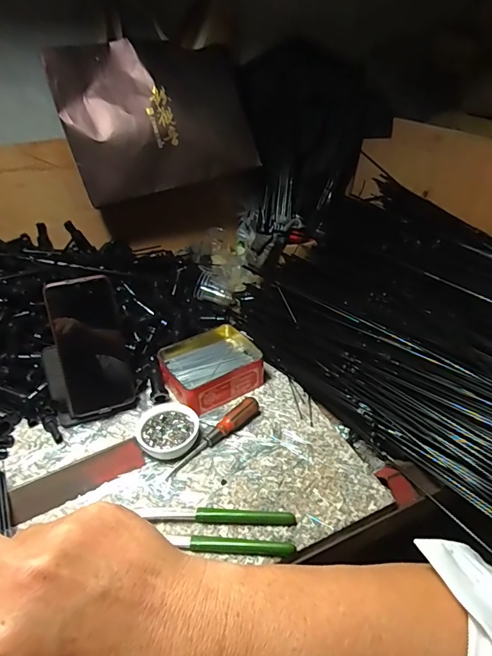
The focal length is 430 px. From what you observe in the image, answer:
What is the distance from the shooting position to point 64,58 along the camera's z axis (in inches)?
22.88

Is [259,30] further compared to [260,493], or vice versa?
[259,30]

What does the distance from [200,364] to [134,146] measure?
34.5cm

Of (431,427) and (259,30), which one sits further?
(259,30)

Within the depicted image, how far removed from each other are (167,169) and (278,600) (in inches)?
24.96

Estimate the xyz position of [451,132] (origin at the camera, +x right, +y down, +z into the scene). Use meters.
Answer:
(0.307, -0.293, 0.644)

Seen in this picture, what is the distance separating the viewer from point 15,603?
0.145m

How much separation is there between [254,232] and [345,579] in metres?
0.673

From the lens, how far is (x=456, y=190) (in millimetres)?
658

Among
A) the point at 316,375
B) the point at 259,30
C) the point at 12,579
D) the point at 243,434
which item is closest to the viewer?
the point at 12,579

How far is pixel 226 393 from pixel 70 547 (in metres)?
0.414

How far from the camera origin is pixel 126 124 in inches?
25.22

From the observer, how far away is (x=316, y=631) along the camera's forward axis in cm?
17.1

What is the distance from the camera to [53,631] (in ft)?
0.476

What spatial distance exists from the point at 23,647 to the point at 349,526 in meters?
0.358

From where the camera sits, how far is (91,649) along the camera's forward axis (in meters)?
0.148

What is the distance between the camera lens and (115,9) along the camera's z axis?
68.6cm

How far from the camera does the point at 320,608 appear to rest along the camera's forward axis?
0.178 metres

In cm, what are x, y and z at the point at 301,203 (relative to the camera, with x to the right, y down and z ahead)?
(10.3, -23.2, 80.0)

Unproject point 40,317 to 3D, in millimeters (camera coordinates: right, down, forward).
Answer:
(-294, -15, 614)

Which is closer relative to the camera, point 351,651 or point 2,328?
point 351,651

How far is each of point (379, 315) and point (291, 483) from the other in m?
0.260

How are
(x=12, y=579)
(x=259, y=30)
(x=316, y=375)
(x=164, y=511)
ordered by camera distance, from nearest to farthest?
(x=12, y=579), (x=164, y=511), (x=316, y=375), (x=259, y=30)
